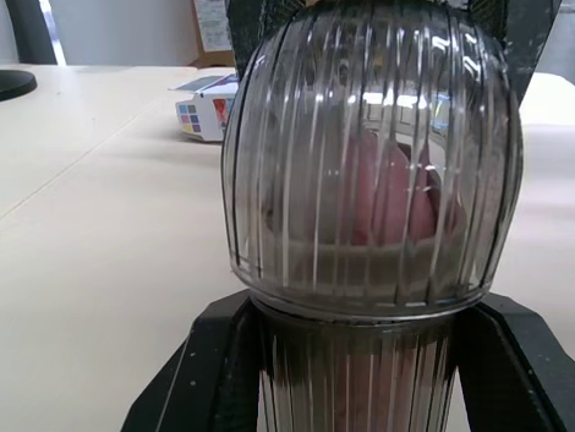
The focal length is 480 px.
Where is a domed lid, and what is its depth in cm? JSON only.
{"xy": [371, 160], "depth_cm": 6.7}
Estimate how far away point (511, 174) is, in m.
0.073
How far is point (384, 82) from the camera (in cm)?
6.9
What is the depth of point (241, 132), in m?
0.076
